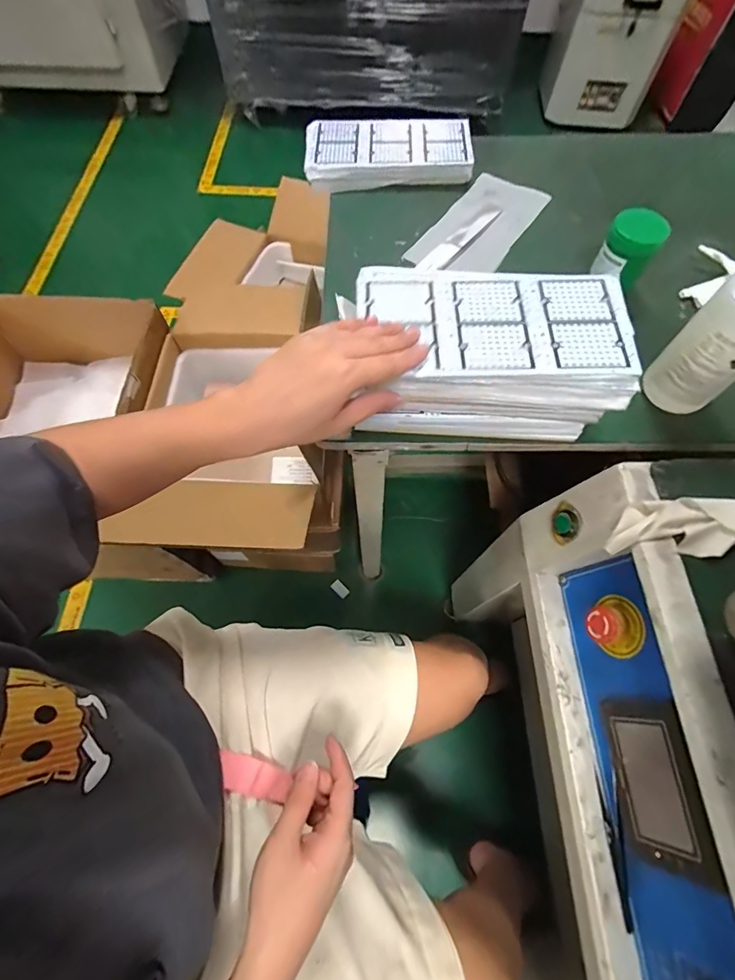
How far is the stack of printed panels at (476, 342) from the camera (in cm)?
43.4
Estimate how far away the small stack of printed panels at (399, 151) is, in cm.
65.1
